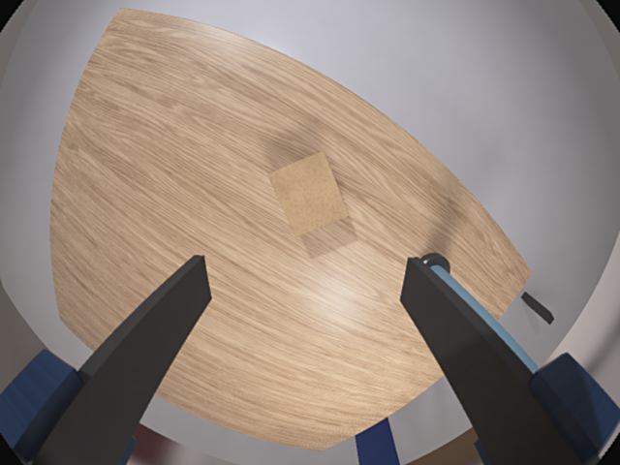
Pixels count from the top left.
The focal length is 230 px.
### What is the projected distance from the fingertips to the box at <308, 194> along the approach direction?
24.8 cm more.

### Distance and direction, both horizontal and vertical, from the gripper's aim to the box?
Shift 0.3 cm to the right and 1.0 cm up.

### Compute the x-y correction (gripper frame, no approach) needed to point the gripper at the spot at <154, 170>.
Needs 29.4 cm to the left and 6.2 cm up to point at the spot at <154, 170>.

